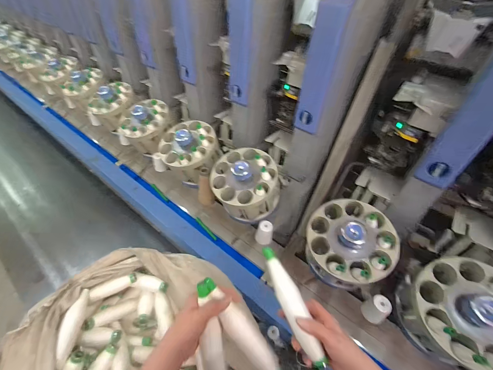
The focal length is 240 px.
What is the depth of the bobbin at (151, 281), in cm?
63.8
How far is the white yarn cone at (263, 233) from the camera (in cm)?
85.3
